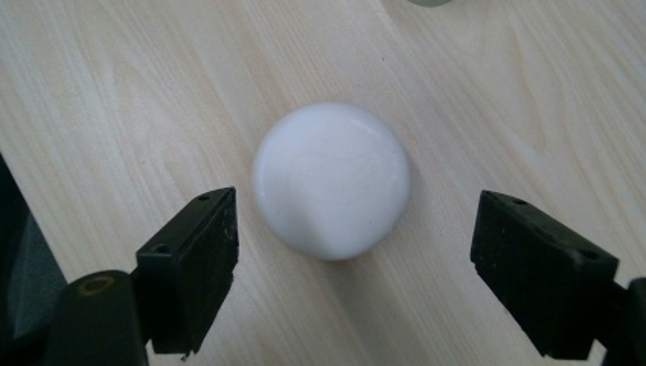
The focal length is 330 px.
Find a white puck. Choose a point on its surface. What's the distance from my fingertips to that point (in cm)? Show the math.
Where the fingertips would meet: at (348, 202), depth ≈ 11.2 cm
White puck: at (331, 179), depth ≈ 13.2 cm
Ahead = object depth − fingertip depth = 13.2 − 11.2 = 2.0 cm
Right of the fingertips ≈ -0.5 cm
Down from the fingertips ≈ -0.8 cm
Total distance = √(ahead² + right² + down²) = √(2.0² + (-0.5)² + (-0.8)²) = 2.2 cm
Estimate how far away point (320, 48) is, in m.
0.172
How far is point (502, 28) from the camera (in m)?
0.176
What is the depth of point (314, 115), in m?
0.136
